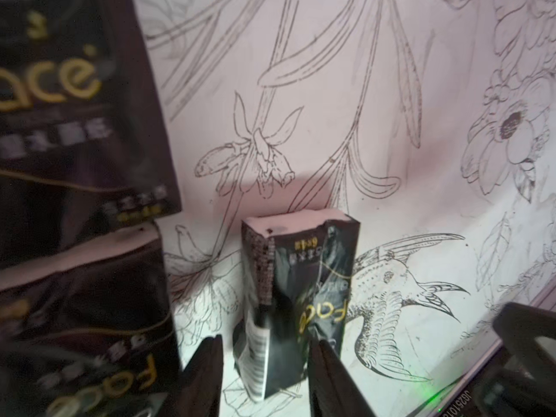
Q: Operator question: is the black Face packet @ 64,347 on the right of the gripper? Answer yes or no.
A: no
Q: Work out how far the black Face packet @ 64,347 is from the camera's viewpoint. A rough figure will do.
A: 70 millimeters
